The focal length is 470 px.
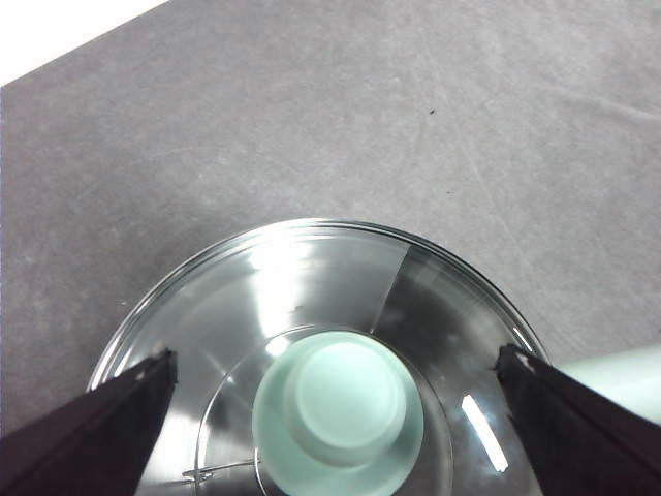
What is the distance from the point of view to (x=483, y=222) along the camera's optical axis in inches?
14.67

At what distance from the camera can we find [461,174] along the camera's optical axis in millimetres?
395

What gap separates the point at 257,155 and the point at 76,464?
32.6 centimetres

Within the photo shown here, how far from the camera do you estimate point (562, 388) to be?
0.311ft

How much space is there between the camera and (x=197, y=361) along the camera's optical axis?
7.55 inches

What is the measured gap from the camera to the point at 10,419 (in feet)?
0.907

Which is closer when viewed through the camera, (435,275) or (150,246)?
(435,275)

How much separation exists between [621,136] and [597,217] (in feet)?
0.334

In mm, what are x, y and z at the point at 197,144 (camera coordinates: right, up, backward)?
(-116, 86, -389)

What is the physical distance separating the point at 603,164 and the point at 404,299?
30.6 cm

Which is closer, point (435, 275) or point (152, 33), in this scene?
point (435, 275)

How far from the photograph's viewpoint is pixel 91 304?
0.315 m

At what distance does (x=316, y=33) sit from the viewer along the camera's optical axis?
47.2 cm

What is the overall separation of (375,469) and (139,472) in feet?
0.191

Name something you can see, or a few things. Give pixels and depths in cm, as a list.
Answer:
- lid [311, 311]: 20.9 cm
- knob [340, 397]: 11.4 cm

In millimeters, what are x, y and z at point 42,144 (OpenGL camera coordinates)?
(-237, 84, -378)

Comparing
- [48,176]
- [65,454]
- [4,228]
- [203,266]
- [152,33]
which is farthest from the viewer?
[152,33]

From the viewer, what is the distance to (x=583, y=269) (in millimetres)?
357
